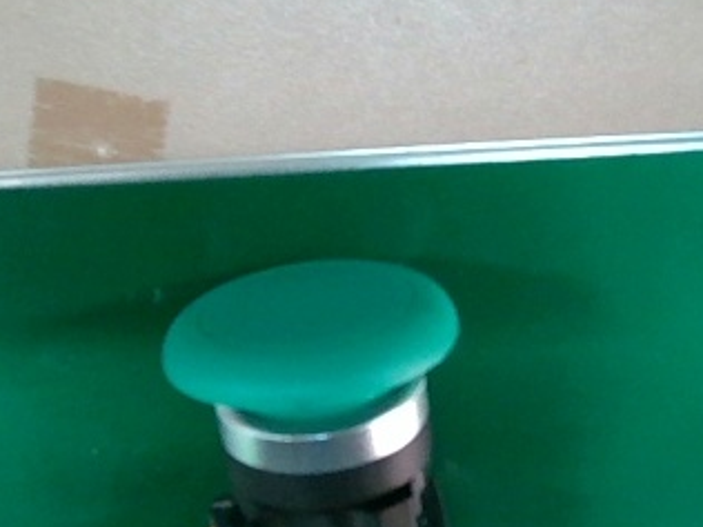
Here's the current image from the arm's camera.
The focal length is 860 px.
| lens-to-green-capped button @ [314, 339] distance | 12.1 cm. |
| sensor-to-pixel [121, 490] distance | 13.9 cm. |
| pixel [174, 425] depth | 13.7 cm. |
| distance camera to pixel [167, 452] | 13.8 cm. |
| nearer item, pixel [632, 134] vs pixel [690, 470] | Pixel [690, 470]. |
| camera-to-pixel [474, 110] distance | 19.6 cm. |
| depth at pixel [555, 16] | 19.2 cm. |
